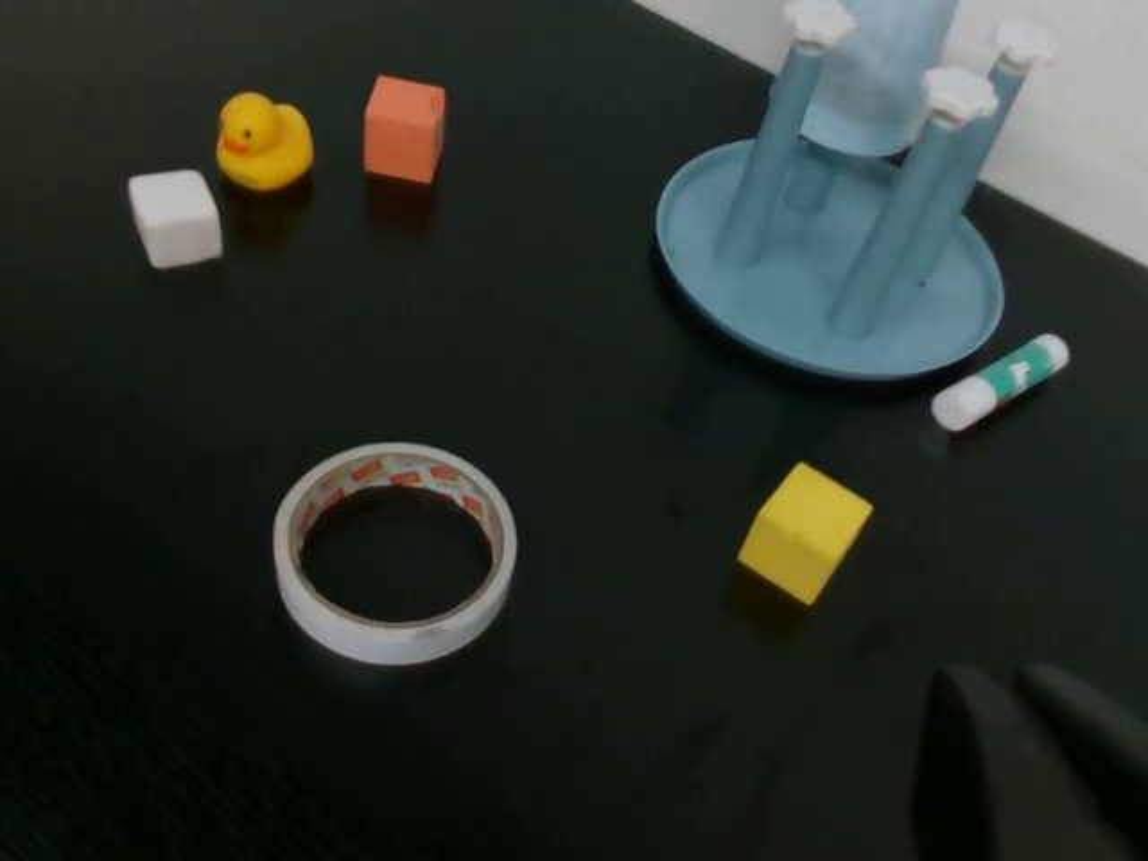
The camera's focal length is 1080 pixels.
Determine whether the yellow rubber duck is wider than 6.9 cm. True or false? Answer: False.
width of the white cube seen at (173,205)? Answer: 3.3 cm.
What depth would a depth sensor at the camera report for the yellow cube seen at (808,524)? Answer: 41.1 cm.
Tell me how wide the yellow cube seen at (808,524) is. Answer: 3.4 cm.
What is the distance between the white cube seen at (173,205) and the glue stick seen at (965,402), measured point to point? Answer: 36.1 cm.
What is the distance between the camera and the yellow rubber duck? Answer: 51.3 cm.
